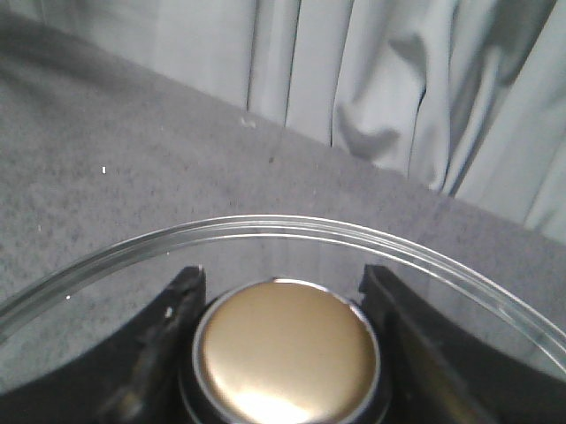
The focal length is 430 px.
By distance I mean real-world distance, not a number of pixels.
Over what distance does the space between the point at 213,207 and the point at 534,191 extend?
34.7 centimetres

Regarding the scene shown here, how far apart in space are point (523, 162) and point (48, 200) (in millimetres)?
467

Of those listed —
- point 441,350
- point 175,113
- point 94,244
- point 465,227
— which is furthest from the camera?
point 175,113

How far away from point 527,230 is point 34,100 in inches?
23.36

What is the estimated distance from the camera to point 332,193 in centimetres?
48.1

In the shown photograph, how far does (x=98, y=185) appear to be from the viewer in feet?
1.38

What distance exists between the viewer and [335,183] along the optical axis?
50.1 cm

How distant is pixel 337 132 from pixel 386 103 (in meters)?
0.07

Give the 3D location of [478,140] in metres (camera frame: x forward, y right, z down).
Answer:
(0.491, 0.218, -0.060)

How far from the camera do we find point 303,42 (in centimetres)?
52.3

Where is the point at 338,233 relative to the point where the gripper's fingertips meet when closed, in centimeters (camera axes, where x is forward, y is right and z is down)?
(8.8, 2.6, -1.5)

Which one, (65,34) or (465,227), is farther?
(65,34)

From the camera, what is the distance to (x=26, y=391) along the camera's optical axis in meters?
0.06

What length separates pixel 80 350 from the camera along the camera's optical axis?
7.9 centimetres

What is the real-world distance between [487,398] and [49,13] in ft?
2.75

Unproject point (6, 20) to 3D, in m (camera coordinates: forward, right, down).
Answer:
(0.722, -0.455, -0.286)

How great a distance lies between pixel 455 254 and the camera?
1.414 feet

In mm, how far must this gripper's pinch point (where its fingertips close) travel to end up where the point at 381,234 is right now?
100

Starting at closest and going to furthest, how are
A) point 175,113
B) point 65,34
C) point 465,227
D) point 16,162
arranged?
1. point 16,162
2. point 465,227
3. point 175,113
4. point 65,34

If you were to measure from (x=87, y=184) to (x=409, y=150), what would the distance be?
0.35m

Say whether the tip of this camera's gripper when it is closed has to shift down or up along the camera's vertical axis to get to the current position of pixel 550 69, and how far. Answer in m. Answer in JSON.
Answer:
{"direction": "up", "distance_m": 0.147}

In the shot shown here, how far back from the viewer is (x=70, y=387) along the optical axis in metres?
0.08

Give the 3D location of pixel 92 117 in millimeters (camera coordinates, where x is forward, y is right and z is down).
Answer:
(520, -226, -91)

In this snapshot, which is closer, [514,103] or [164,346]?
[164,346]

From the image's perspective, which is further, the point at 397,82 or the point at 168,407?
the point at 397,82

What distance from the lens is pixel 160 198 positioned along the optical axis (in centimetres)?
42.1

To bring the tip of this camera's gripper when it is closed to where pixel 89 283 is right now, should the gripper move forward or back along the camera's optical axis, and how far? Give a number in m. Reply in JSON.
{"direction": "forward", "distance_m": 0.047}
